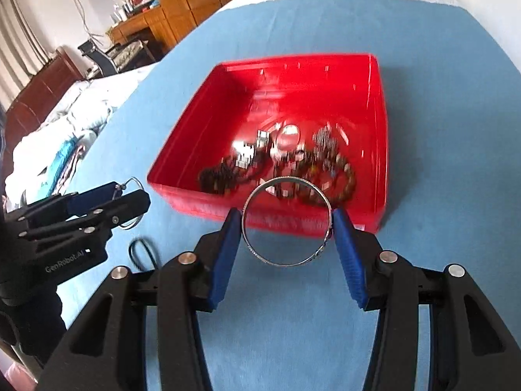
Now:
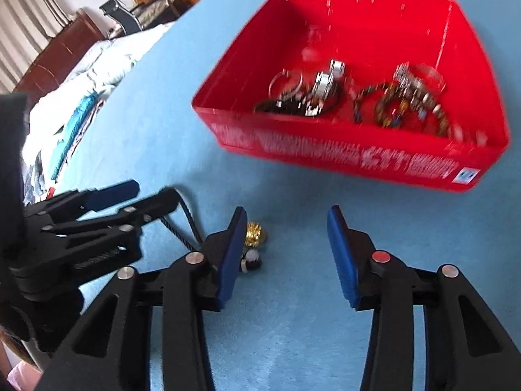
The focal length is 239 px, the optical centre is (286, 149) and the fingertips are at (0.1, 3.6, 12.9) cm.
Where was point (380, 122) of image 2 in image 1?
[292, 186]
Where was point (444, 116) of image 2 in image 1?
[351, 174]
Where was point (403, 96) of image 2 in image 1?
[315, 160]
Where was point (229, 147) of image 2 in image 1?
[180, 210]
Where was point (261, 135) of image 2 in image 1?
[199, 204]
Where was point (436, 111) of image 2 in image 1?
[346, 169]
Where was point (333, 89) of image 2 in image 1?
[259, 157]
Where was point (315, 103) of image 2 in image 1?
[244, 171]
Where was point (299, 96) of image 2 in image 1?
[232, 165]
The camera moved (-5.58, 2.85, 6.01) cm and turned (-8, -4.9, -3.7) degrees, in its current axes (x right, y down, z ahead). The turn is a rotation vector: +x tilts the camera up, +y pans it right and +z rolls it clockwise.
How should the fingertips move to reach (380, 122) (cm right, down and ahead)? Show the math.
Match in image 1: (292, 186)
Lens distortion: too large to triangulate
Depth ≈ 20.5 cm
Right of the camera ≈ 8.6 cm
Down from the camera ≈ -2.5 cm
From the fingertips = (right, down, depth) − fingertips = (8.6, -2.5, 20.5) − (0.1, 3.6, 12.9) = (8.5, -6.1, 7.6) cm
Would closing now pinch that exact spot? no
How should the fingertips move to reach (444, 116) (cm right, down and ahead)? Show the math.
Match in image 1: (351, 174)
Lens distortion: too large to triangulate
Depth ≈ 18.9 cm
Right of the camera ≈ 15.0 cm
Down from the camera ≈ -3.1 cm
From the fingertips = (right, down, depth) − fingertips = (15.0, -3.1, 18.9) − (0.1, 3.6, 12.9) = (14.9, -6.7, 6.0) cm
Would closing now pinch that exact spot? no
